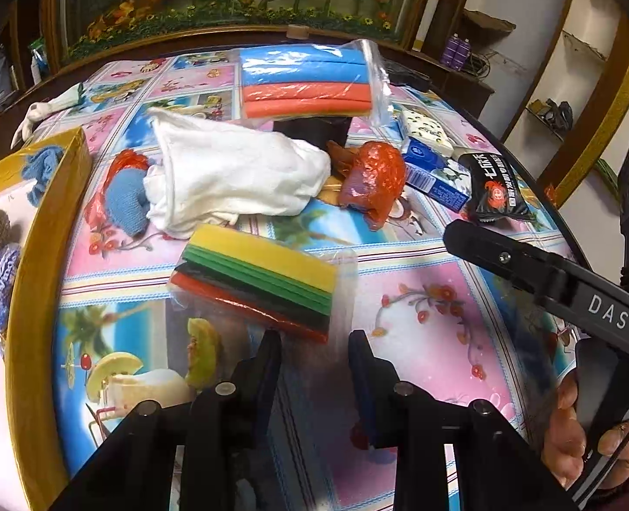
**What distance separates the surface at <464, 105> from the camera? Reply in plain English.**
The camera sees the surface at <464, 105> at a depth of 1230 millimetres.

**I want to know how far the surface at <426, 261> is from the camera. Reply in plain English.**
The range from the camera to the surface at <426, 261> is 177 millimetres.

**Guess how far the surface at <324, 444> is from the lens. Reply in plain English.**
In camera coordinates, the surface at <324, 444> has a depth of 101 millimetres.

**If I'm looking through this camera, how far away is the surface at <161, 313>? Reply in plain English.**
The picture puts the surface at <161, 313> at a depth of 125 millimetres.

